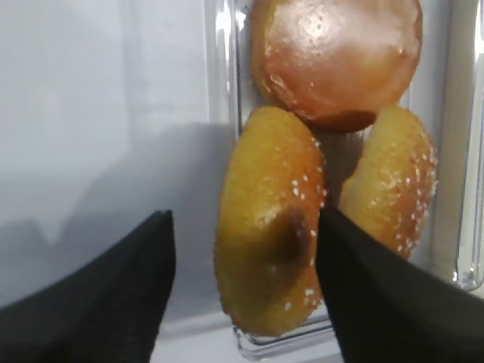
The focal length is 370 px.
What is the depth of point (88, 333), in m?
0.058
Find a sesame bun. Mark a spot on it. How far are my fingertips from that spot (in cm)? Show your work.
Where the fingertips would meet: at (246, 249), depth ~ 12.1 cm
Sesame bun: at (268, 219), depth ~ 12.1 cm
Ahead = object depth - fingertip depth = 12.1 - 12.1 = 0.0 cm
Right of the fingertips ~ 0.7 cm
Down from the fingertips ~ -1.0 cm
Straight-line distance = sqrt(ahead**2 + right**2 + down**2) = sqrt(0.0**2 + 0.7**2 + (-1.0)**2) = 1.2 cm
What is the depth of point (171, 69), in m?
0.180
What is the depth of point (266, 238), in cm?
12.0
